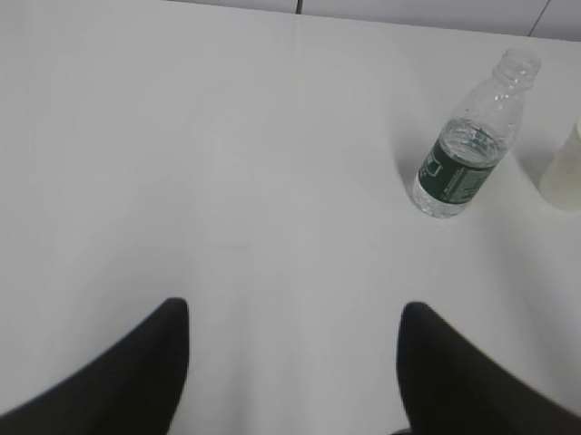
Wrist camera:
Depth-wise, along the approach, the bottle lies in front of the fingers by 26 cm.
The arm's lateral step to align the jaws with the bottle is 14 cm to the right.
